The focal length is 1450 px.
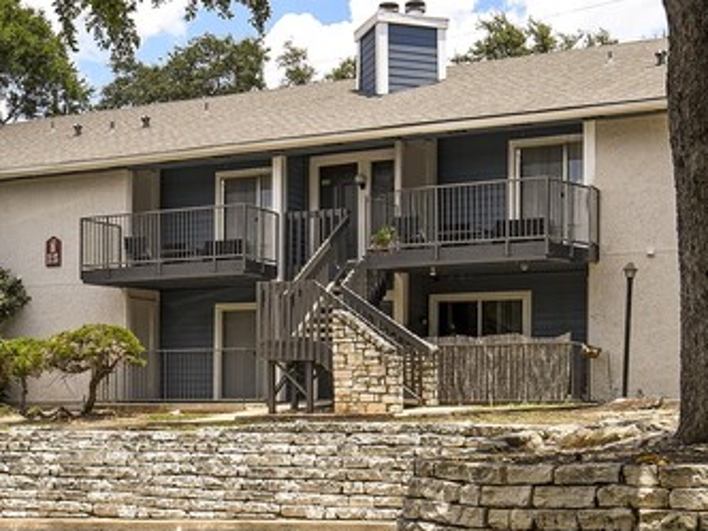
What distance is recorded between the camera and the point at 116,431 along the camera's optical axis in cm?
1998

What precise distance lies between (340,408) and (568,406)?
3.75 m

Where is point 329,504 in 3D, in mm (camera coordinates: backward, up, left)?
(-16503, -2703, 277)

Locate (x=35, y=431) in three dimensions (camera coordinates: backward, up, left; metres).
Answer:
(-20.93, -2.39, 4.58)

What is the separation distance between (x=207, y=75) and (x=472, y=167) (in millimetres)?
25717

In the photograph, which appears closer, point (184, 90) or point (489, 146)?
point (489, 146)

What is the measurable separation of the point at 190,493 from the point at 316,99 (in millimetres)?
15295

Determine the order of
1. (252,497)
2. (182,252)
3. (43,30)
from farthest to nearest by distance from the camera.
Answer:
1. (43,30)
2. (182,252)
3. (252,497)

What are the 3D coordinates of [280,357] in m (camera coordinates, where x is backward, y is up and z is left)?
(-24.41, -1.54, 1.23)

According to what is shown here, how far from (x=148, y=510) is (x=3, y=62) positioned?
97.5ft

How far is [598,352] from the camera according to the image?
24.2 m

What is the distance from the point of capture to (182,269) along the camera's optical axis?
28276mm

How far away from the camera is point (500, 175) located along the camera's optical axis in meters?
27.3

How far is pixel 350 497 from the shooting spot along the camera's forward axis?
1650 cm

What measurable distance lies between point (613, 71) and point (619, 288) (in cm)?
461

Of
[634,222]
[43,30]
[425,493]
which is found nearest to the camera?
[425,493]

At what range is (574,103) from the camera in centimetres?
2550

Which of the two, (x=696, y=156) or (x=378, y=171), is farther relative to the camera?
(x=378, y=171)

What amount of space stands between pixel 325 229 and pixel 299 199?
3.76 ft

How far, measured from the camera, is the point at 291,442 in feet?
58.1

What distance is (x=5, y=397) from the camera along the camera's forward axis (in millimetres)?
30391

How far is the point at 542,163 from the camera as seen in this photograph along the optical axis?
88.6 feet
